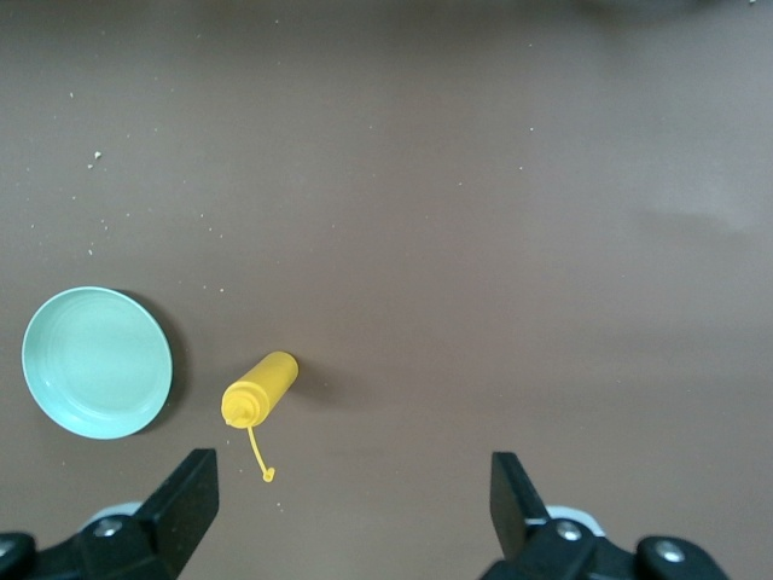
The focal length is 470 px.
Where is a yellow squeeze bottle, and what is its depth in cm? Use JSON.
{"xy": [256, 393], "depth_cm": 45.9}
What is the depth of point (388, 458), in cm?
59.9
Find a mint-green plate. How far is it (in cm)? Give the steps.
Location: (94, 351)
Opposite edges: (31, 319), (162, 406)
Size in pixels = sqrt((162 - 31)^2 + (406 - 319)^2) = 157 px
Physical size: about 19.8 cm
Distance from the camera = focal length * physical size / size in pixels = 470 * 19.8 / 157 = 59.3 cm
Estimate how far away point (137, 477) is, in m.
0.629
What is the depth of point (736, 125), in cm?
52.4
